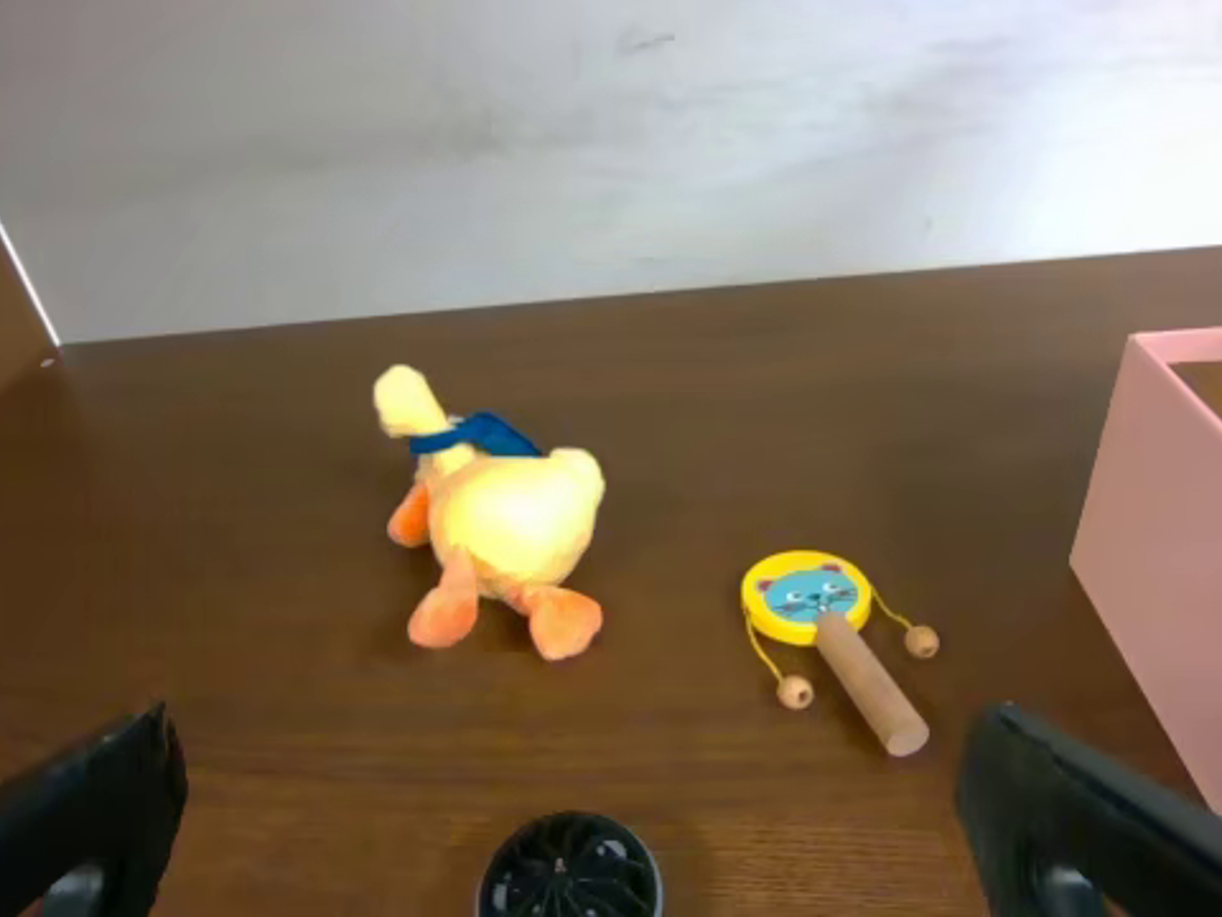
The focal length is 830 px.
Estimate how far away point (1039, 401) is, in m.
0.435
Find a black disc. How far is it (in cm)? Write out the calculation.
Pixel: (568, 869)
Edge pixels: (490, 864), (655, 864)
Size in the image = 655 - 490 = 165 px
Actual size ≈ 4.8 cm
Distance from the camera = focal length * actual size / size in the image = 830 * 4.8 / 165 = 24.1 cm
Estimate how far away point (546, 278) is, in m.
0.629
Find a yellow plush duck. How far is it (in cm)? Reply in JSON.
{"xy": [502, 508], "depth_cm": 33.5}
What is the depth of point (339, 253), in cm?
63.7
